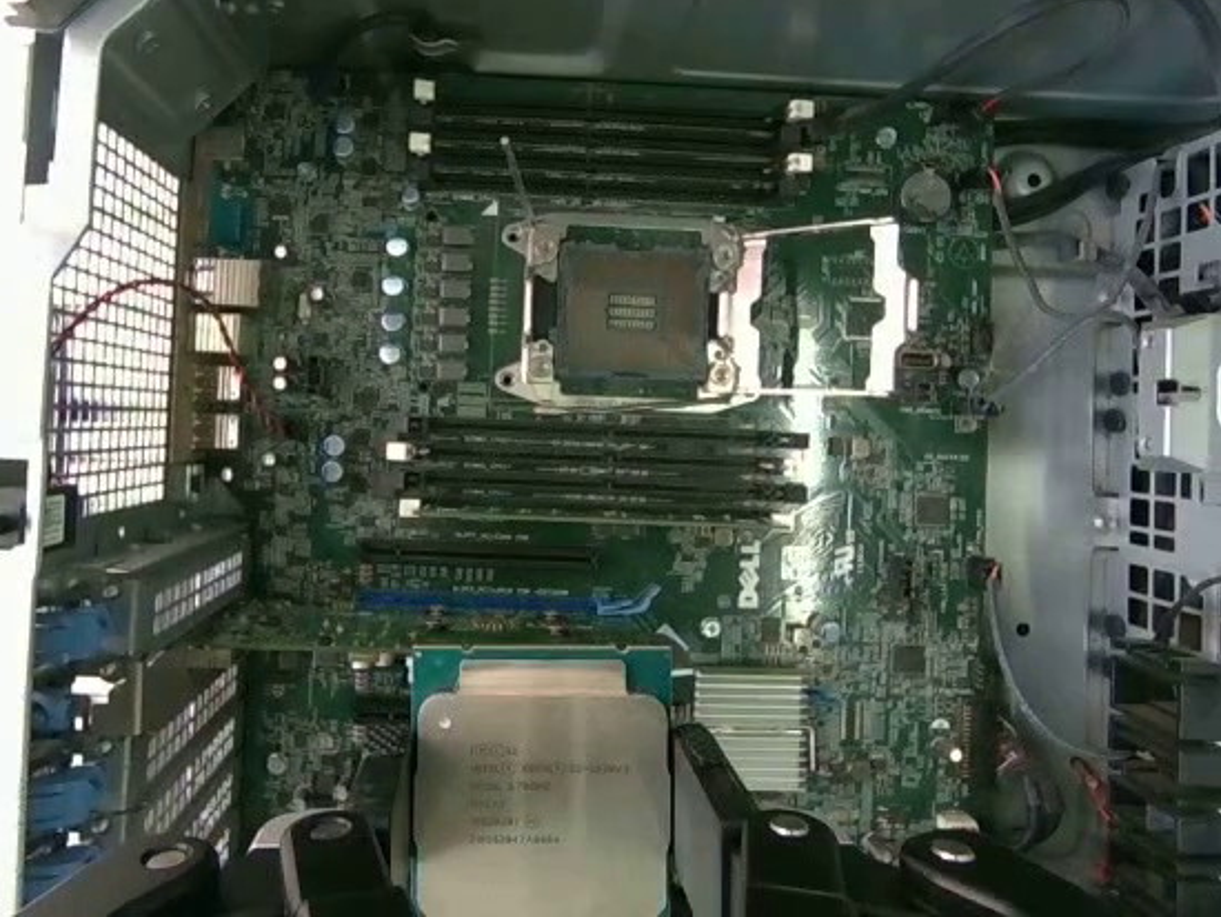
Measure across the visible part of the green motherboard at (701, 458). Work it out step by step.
True size: about 30.4 cm
Opposite edges: (200, 449), (983, 464)
Size in pixels = sqrt((983 - 200)^2 + (464 - 449)^2) = 783 px
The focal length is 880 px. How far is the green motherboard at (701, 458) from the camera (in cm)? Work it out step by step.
Distance from the camera = focal length * true size / size in pixels = 880 * 30.4 / 783 = 34.2 cm
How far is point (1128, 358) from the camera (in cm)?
35.5
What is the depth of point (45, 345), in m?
0.190
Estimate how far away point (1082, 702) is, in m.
0.358
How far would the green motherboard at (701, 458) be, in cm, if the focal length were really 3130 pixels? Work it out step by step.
Distance from the camera = focal length * true size / size in pixels = 3130 * 30.4 / 783 = 121.5 cm
